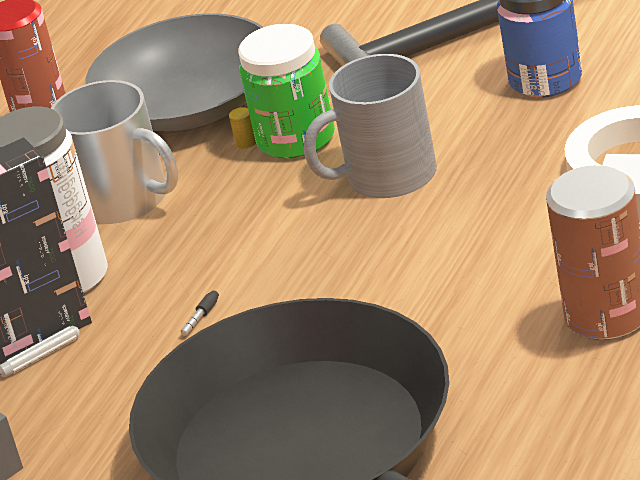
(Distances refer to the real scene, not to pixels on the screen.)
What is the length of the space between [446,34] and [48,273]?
48.8 centimetres

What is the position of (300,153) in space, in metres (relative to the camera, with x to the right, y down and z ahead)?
(-0.017, -0.075, 2.139)

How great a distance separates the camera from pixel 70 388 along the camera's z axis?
1.94 m

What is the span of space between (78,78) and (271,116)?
0.28 meters

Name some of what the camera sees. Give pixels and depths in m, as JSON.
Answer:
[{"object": "hammer", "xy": [412, 34], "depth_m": 2.238}, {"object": "plug", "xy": [201, 311], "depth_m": 1.978}]

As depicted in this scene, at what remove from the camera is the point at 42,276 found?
6.426ft

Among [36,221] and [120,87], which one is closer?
[36,221]

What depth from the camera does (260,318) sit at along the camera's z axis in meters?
1.90

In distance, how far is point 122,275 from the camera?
205.1cm

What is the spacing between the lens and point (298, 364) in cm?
190.5

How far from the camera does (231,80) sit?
7.434 feet

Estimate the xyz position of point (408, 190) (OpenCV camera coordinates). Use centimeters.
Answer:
(7.5, -4.2, 207.2)

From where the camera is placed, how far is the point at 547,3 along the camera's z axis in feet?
6.89

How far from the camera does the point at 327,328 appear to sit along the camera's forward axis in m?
1.90

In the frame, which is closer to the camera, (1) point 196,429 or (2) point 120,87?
(1) point 196,429

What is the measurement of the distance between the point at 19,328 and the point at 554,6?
1.758ft

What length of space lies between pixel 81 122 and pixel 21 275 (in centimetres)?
23.6
